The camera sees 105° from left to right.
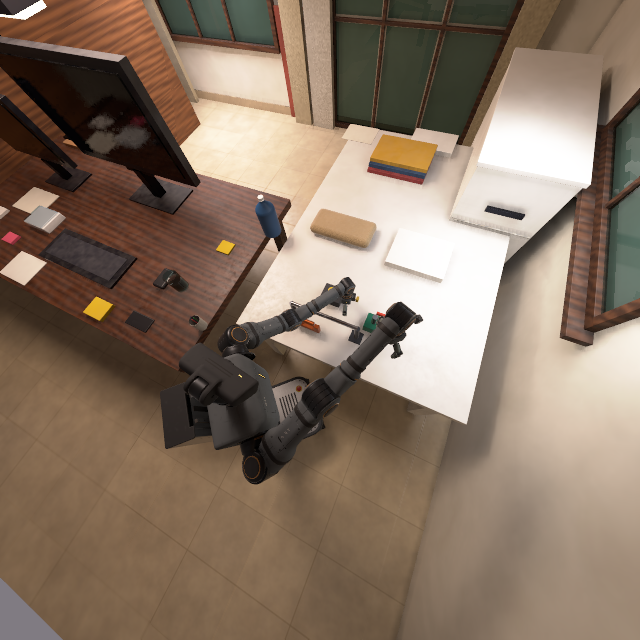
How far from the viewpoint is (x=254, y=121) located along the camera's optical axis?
11.407 feet

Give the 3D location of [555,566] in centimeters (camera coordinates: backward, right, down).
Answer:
(-73.9, 71.4, 74.7)

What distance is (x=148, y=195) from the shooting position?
1879 mm

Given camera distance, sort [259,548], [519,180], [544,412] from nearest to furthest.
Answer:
[544,412], [519,180], [259,548]

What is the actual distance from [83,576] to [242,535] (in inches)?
43.60

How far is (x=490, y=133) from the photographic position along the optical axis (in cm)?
132.0

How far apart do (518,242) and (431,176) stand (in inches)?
29.61

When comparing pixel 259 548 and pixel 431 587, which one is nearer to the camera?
pixel 431 587

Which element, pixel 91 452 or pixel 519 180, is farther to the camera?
pixel 91 452

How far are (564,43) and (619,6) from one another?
28.6cm

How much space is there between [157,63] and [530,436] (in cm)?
478.4

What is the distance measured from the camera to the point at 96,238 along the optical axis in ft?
5.809

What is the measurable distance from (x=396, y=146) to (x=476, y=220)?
2.709ft

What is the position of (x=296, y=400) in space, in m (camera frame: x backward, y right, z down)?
(-1.737, -0.167, 0.574)

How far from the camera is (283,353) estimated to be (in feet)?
6.934

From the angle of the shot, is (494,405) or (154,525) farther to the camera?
(154,525)

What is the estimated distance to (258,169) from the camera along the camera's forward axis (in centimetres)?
308.1

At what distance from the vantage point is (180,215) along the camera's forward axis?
5.871 ft

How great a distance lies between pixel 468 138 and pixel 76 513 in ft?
16.274

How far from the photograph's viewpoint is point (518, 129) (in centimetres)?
131.4

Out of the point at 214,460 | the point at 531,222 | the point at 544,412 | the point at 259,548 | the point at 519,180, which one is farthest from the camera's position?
the point at 214,460

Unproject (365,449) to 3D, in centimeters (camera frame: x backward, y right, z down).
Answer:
(-180.5, 33.7, 95.8)

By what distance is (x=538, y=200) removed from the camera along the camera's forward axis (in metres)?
1.294
